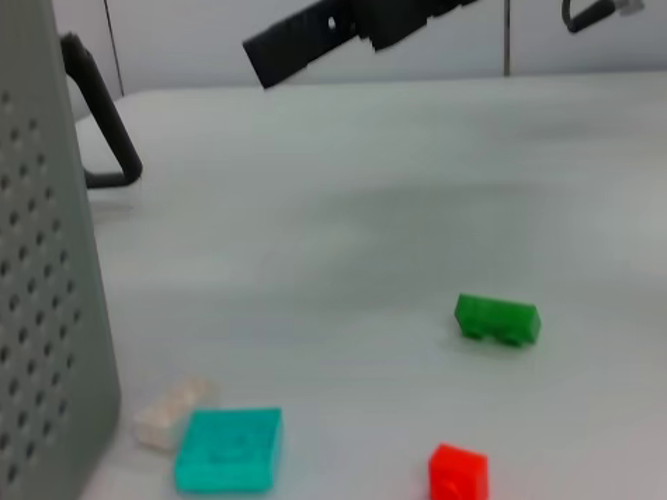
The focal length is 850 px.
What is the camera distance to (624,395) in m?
0.312

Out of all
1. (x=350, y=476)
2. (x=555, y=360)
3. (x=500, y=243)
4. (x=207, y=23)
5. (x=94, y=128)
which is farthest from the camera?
(x=207, y=23)

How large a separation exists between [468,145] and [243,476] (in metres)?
0.378

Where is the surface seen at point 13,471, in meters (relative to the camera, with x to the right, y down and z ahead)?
(-0.087, 0.060, 0.231)

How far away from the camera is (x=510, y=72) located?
796 millimetres

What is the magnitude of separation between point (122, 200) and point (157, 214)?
0.042 metres

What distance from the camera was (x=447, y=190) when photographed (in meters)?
0.521

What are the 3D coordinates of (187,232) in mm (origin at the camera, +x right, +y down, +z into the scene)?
(-85, -10, 496)

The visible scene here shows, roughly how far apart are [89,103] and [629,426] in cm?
34.6

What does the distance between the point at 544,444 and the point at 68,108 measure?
190 millimetres

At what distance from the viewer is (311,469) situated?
28.8 centimetres

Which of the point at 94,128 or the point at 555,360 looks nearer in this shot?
the point at 555,360

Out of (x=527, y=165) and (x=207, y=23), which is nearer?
(x=527, y=165)

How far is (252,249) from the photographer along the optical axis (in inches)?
18.35

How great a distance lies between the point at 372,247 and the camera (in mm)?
453

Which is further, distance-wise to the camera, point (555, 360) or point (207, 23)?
point (207, 23)

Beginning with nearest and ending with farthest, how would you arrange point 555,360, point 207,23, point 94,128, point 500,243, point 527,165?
point 555,360 → point 500,243 → point 527,165 → point 94,128 → point 207,23

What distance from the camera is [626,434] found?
0.292 metres

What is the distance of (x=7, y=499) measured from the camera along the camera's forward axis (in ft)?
0.750

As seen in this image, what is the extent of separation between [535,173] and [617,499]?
30.1 centimetres

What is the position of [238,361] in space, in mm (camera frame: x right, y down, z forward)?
(-40, 47, 357)

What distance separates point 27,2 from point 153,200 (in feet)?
1.043

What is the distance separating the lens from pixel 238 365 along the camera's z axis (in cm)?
35.4
